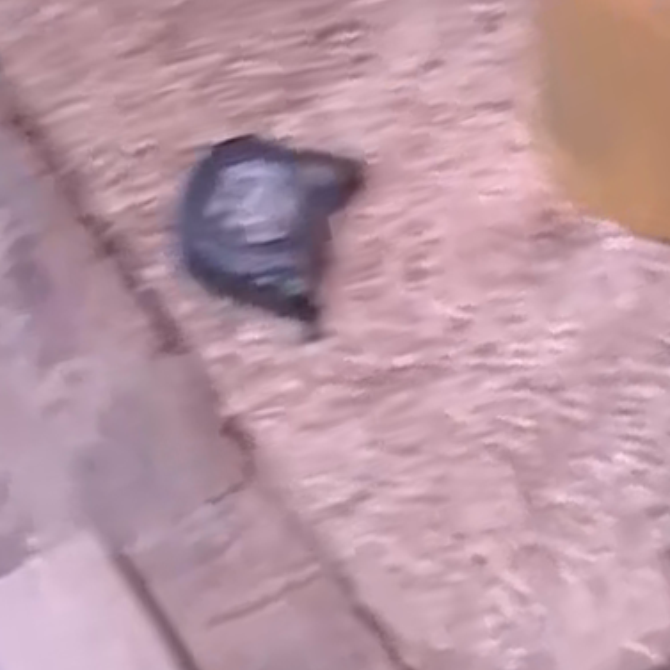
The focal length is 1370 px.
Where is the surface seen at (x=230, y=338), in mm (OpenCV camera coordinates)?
(-52, 2, 679)

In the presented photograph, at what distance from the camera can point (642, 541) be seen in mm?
627

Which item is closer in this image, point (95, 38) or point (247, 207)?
point (247, 207)

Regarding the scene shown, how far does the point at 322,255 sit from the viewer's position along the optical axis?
66.9 centimetres

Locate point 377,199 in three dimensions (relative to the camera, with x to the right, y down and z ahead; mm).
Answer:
(21, -67, 680)

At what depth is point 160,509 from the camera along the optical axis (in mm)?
609

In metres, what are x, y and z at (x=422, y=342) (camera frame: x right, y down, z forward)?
(0.042, 0.003, 0.666)

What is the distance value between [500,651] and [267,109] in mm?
305

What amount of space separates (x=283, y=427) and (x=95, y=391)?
0.295ft

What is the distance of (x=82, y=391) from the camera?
25.30 inches

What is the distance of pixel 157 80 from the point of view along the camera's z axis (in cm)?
74.1

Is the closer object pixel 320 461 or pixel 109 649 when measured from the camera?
pixel 109 649

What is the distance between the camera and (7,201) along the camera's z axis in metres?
0.685

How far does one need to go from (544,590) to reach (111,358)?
23.0 cm

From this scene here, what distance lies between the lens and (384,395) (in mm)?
655

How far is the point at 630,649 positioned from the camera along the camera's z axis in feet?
2.007

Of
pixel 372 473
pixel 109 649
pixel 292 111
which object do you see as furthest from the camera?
pixel 292 111

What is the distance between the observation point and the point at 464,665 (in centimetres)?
60.6

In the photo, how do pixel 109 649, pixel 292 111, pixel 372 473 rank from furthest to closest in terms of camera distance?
pixel 292 111, pixel 372 473, pixel 109 649

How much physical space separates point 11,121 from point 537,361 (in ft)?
1.014

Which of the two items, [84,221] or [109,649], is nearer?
[109,649]

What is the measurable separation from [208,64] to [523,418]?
261 millimetres

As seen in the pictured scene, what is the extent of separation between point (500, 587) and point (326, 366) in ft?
0.434
